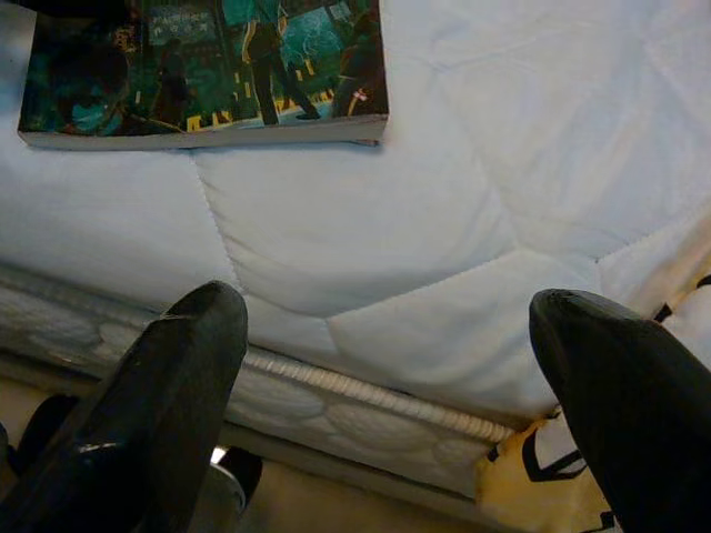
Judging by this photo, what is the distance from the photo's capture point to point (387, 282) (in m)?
0.184

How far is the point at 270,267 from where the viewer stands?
0.182 m

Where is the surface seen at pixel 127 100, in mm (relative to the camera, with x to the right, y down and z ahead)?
(-90, -65, 176)

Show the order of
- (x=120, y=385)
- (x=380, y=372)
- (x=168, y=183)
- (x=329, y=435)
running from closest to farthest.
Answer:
1. (x=120, y=385)
2. (x=168, y=183)
3. (x=380, y=372)
4. (x=329, y=435)

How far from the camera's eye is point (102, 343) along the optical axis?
0.256m

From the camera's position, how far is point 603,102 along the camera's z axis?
0.697ft

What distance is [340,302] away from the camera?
187 mm

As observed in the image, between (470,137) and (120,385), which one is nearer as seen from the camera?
(120,385)

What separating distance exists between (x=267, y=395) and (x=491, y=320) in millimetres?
139

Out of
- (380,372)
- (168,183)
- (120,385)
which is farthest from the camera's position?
(380,372)

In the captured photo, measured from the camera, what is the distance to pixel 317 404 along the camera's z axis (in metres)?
0.252

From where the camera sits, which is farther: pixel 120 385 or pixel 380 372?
pixel 380 372

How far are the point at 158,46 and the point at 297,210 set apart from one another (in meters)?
0.089

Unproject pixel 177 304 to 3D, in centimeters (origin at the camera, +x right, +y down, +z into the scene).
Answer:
(-3.4, 0.8, 8.6)

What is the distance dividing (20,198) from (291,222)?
10.7 cm

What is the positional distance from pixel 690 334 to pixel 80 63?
266 millimetres

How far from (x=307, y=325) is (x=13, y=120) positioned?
0.140 meters

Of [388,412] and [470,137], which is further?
[388,412]

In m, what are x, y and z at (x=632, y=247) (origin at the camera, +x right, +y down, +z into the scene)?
(0.119, -0.007, 0.192)

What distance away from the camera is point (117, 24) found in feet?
0.603

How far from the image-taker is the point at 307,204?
178mm

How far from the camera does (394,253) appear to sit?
183 millimetres

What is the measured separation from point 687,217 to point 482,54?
117 millimetres
